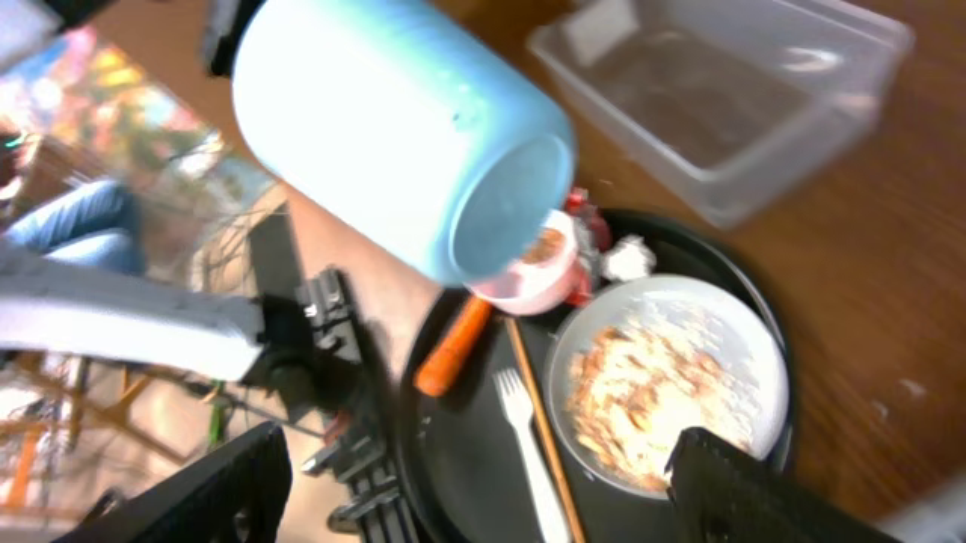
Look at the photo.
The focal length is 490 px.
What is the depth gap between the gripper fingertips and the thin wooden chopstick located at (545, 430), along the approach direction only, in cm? around 27.1 cm
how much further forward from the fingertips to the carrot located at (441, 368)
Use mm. around 340 mm
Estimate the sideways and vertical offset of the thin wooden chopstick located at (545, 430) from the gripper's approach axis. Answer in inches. right: 2.3 in, then down: 9.6 in
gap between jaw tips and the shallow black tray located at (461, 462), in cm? around 40.4 cm
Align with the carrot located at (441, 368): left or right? left
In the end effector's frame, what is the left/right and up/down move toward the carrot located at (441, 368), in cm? left: 4.0 cm, then down: 22.6 cm
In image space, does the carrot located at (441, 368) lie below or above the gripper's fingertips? above
